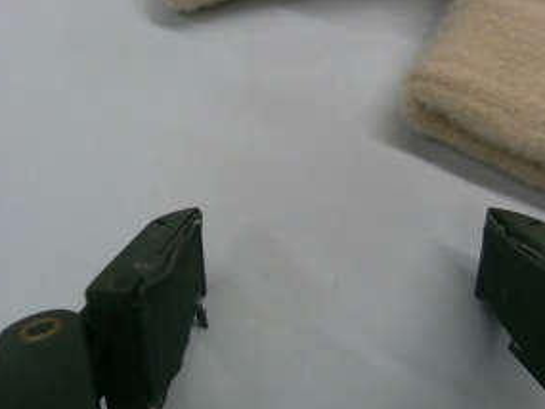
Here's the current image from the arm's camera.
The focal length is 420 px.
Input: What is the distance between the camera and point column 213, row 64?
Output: 0.153m.
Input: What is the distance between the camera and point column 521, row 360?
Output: 0.079m.
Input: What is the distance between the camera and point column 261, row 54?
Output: 0.155m.
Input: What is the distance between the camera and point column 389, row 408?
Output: 0.095m.
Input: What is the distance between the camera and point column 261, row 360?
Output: 0.102m.
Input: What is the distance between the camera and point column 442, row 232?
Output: 0.116m.
